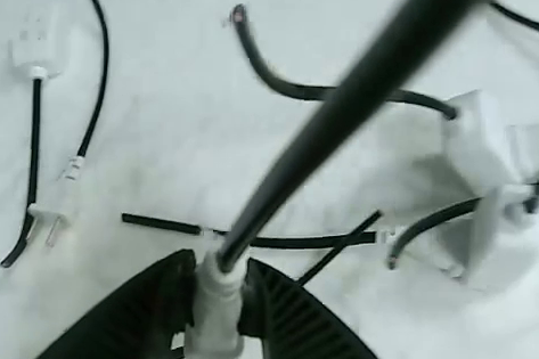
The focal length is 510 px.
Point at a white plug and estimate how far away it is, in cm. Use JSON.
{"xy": [213, 324], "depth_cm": 12.3}
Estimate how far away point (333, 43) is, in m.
0.301
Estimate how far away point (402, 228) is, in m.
0.241
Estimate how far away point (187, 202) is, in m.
0.271
